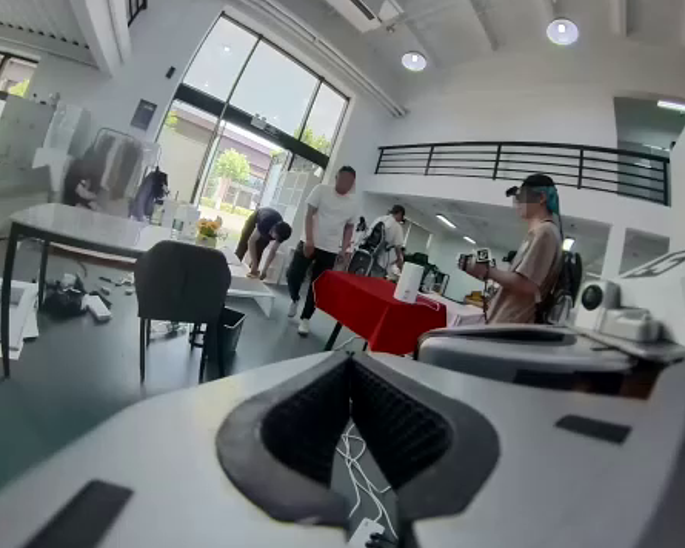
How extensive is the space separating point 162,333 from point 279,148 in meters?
4.284

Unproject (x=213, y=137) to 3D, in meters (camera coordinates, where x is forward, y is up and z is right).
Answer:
(3.484, 2.447, -2.435)

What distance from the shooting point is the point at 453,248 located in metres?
6.985

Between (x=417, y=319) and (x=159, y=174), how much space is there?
3866 millimetres

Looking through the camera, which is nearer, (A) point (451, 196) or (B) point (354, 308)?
(B) point (354, 308)

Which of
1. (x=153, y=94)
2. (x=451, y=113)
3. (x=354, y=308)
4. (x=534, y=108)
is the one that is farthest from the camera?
(x=451, y=113)

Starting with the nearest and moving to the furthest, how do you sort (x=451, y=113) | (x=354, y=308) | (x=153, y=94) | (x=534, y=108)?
(x=354, y=308), (x=153, y=94), (x=534, y=108), (x=451, y=113)

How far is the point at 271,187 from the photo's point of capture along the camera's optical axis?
452.5 cm

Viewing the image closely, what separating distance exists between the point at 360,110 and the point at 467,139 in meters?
2.697

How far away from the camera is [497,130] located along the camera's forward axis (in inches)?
133.88

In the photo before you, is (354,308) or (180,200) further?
(180,200)

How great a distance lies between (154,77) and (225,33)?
174.4cm

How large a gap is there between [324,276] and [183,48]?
4.485m

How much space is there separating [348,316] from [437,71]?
6.433 metres

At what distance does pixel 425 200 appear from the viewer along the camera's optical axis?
4.822m

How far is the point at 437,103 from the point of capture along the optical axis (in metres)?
4.309

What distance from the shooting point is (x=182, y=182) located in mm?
3454

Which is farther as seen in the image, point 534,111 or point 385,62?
point 385,62

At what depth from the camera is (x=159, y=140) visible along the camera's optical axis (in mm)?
2932

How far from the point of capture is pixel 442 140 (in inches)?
167.53

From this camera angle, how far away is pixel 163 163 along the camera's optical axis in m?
3.134

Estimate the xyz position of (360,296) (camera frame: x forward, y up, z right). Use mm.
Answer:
(1505, -146, 119)

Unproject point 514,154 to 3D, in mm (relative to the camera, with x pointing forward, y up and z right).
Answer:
(3232, 2047, 3151)
